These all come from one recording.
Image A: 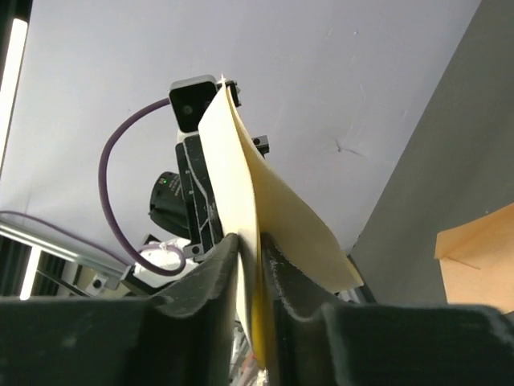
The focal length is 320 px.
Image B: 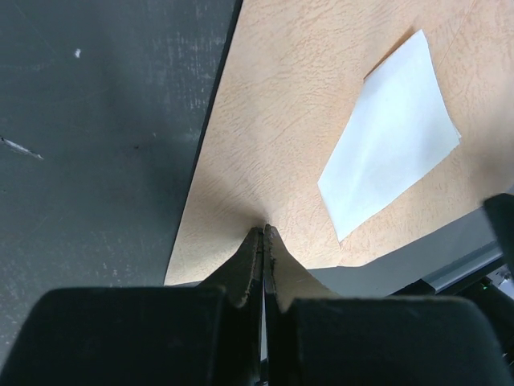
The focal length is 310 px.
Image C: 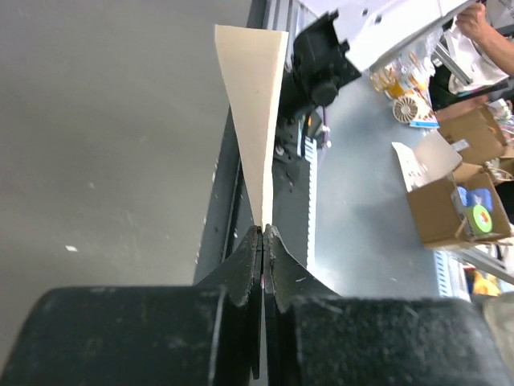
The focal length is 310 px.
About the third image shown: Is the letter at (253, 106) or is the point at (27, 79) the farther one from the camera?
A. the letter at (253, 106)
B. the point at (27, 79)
B. the point at (27, 79)
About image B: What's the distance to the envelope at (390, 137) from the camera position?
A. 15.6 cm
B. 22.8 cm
A. 15.6 cm
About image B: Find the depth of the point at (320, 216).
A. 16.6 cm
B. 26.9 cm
A. 16.6 cm
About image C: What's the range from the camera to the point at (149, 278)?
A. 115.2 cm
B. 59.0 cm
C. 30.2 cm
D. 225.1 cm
C. 30.2 cm
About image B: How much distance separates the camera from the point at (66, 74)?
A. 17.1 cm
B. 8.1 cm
B. 8.1 cm
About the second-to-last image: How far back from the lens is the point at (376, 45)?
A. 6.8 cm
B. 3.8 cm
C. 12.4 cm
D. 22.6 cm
C. 12.4 cm
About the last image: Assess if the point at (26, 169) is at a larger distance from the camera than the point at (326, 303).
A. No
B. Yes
B. Yes
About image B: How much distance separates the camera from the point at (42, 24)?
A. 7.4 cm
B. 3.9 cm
A. 7.4 cm
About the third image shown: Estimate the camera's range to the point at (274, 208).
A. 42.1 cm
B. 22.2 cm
A. 42.1 cm
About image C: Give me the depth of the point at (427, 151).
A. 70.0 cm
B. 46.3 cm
A. 70.0 cm
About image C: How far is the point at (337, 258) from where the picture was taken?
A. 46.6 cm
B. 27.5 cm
A. 46.6 cm
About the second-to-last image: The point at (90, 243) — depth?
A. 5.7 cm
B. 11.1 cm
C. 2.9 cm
B. 11.1 cm
